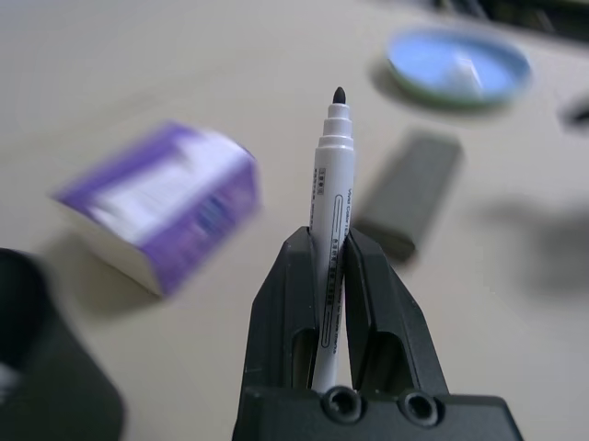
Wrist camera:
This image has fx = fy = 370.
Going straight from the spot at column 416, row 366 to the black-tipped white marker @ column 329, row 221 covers 0.05 meters.
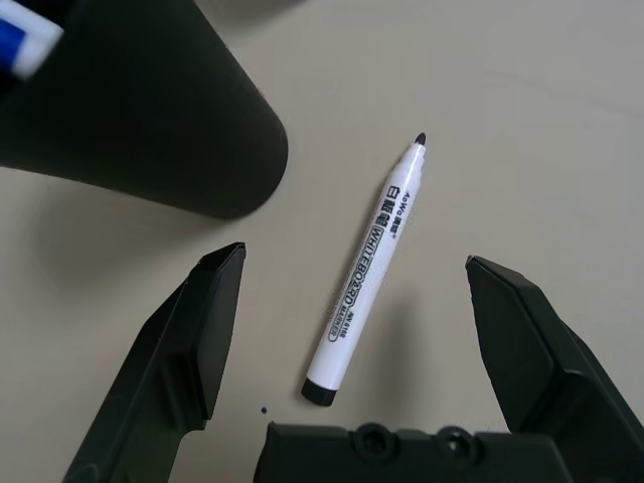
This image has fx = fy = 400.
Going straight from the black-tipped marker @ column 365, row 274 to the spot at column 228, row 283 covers 0.06 meters.
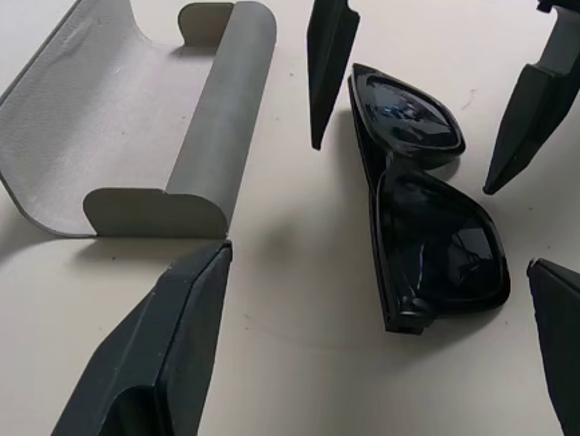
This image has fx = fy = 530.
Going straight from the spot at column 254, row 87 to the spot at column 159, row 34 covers 0.11 meters.
